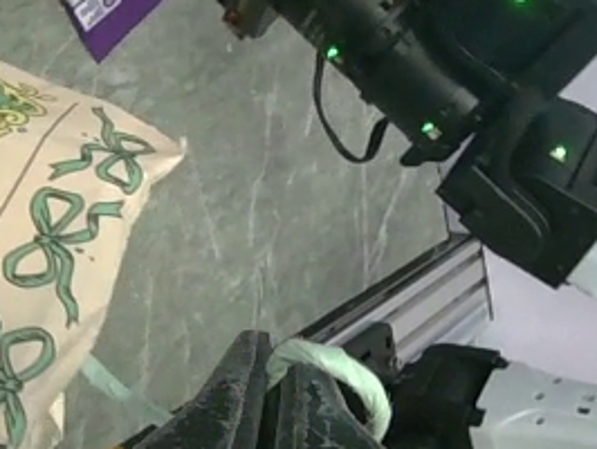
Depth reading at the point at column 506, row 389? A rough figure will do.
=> 55cm, roughly.
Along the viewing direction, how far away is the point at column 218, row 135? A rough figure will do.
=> That's 59cm.
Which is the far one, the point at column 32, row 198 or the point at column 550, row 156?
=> Probably the point at column 550, row 156.
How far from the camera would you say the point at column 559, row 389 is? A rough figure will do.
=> It's about 54cm away.
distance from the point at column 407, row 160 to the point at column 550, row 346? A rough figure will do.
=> ~51cm
